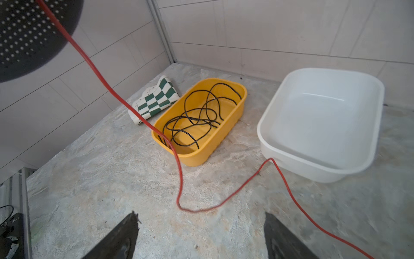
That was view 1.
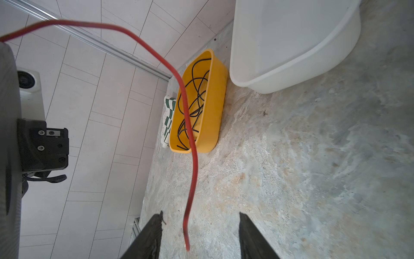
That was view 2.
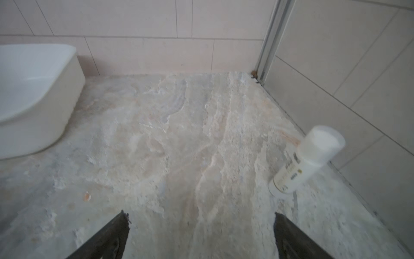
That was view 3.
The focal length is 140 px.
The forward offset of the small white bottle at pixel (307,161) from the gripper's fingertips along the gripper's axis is 2.0 inches.
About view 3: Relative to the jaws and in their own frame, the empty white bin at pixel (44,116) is 7.8 inches left, 1.1 inches up and 4.8 inches forward.
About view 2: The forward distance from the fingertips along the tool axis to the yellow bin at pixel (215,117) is 10.0 inches.
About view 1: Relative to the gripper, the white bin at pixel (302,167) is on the right.
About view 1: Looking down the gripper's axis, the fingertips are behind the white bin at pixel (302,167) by 5.1 inches.
